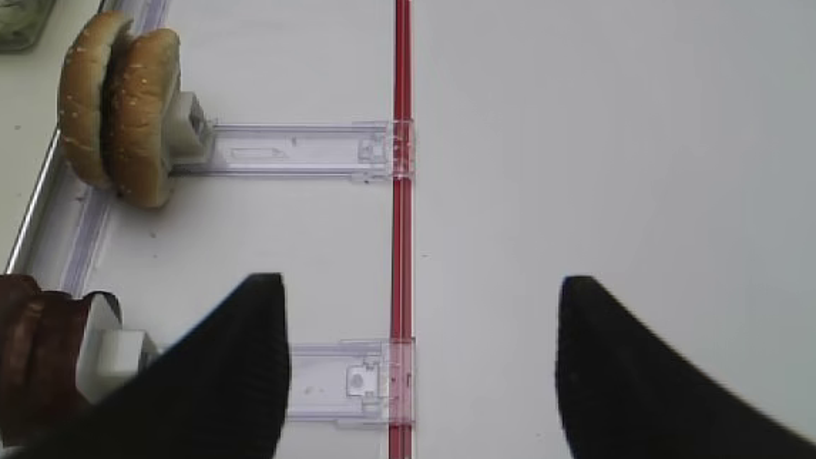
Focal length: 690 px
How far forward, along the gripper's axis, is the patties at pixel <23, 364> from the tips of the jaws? 11.7 cm or so.
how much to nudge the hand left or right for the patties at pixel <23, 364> It's 15.5 cm left.
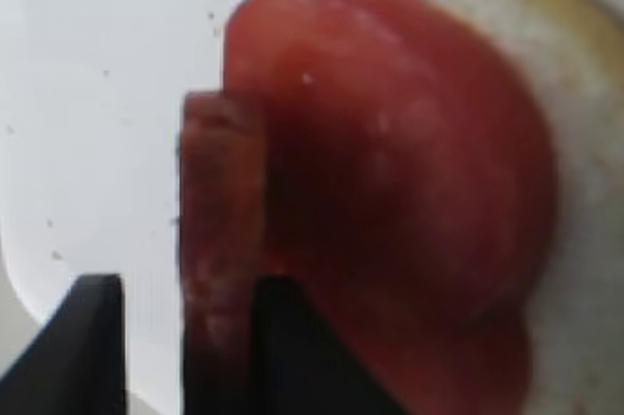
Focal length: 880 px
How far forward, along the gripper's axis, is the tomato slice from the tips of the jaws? 0.8 cm or so.
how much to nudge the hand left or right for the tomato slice It's 3.2 cm right.
